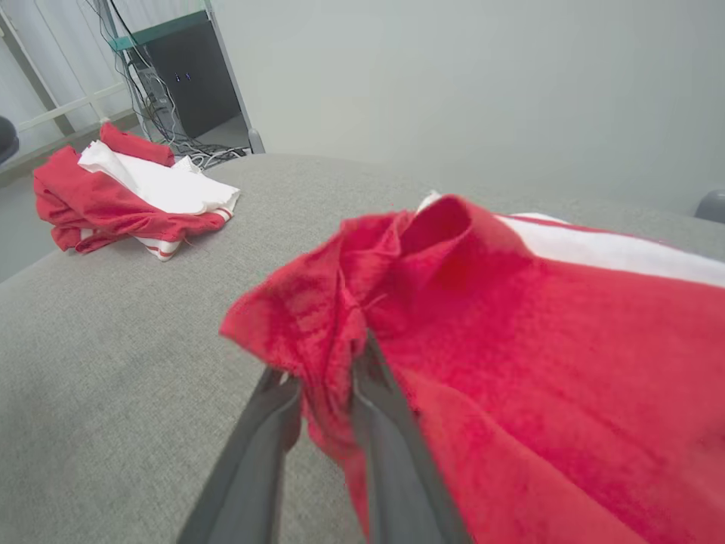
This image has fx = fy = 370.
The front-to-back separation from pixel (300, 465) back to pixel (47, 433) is 3.4 centimetres.
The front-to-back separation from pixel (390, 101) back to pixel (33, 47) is 126.0 centimetres.
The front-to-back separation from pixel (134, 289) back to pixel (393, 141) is 49.7 centimetres.
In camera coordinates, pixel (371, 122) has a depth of 77.1 centimetres.
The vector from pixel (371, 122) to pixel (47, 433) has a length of 73.3 centimetres.
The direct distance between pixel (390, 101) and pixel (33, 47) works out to 250.9 centimetres.
